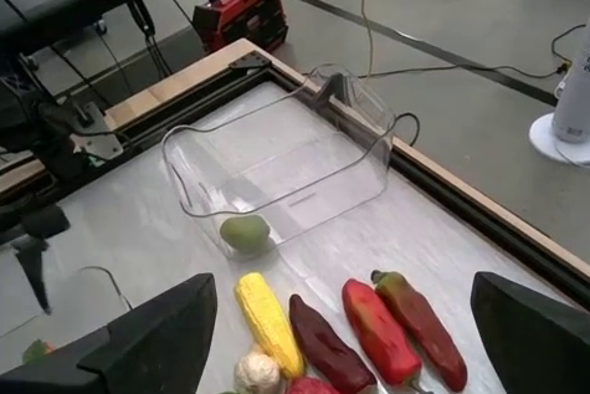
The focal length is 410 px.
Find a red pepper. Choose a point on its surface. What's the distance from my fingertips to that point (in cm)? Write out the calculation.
Where the fingertips would meet: at (344, 292), depth ≈ 10.9 cm
Red pepper: at (380, 333), depth ≈ 38.2 cm
Ahead = object depth - fingertip depth = 38.2 - 10.9 = 27.3 cm
Right of the fingertips ≈ 6.1 cm
Down from the fingertips ≈ 8.5 cm
Total distance = √(ahead² + right² + down²) = √(27.3² + 6.1² + 8.5²) = 29.2 cm
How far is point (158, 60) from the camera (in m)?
1.718
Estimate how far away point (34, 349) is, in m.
0.449
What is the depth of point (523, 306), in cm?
8.5
